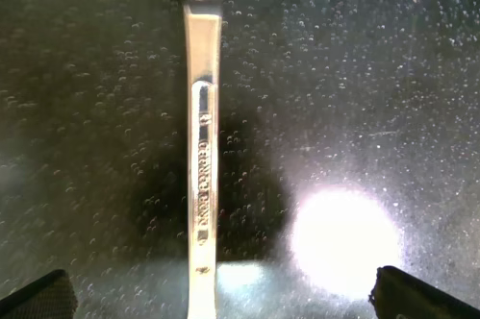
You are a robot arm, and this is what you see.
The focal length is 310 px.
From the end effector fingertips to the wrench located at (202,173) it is 5.6 cm.
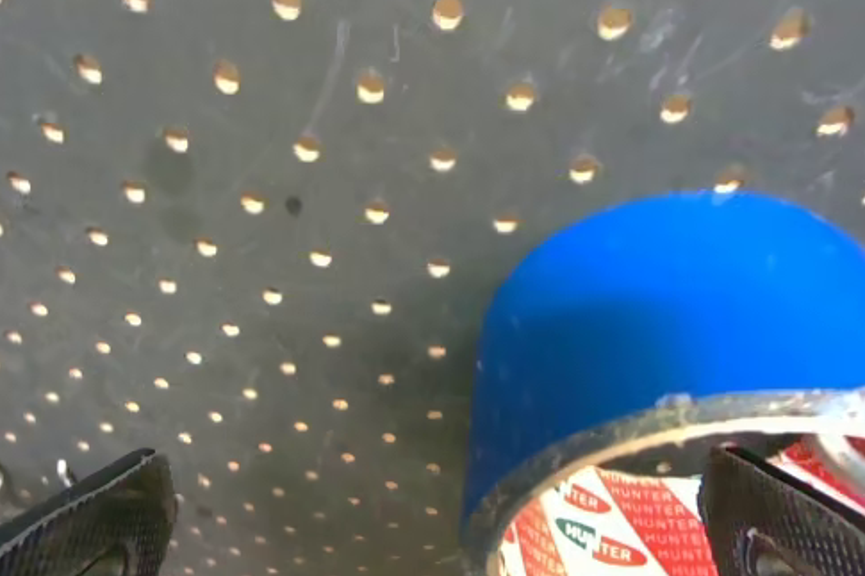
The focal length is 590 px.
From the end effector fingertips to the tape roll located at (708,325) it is 4.9 cm.
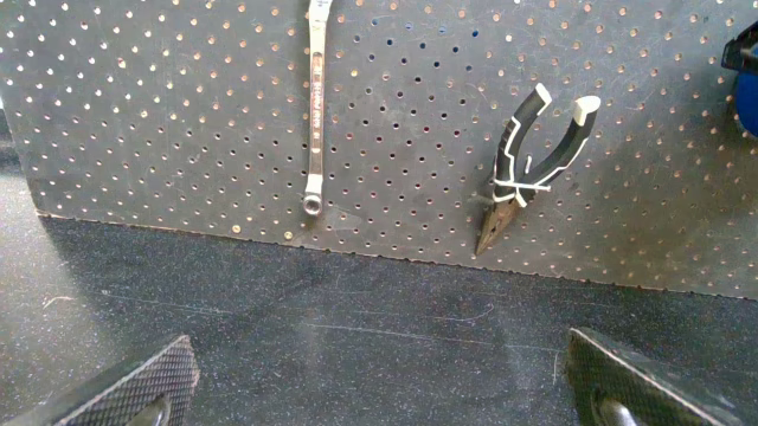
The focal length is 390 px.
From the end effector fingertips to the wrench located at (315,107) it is 25.0 cm.
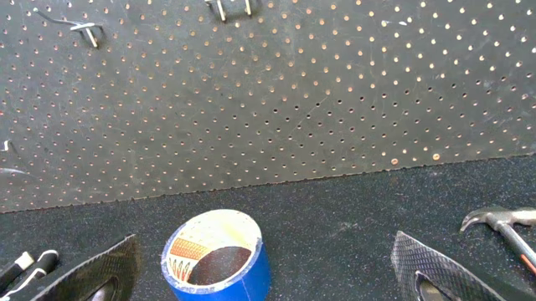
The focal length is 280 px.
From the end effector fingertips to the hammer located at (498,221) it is 26.6 cm.
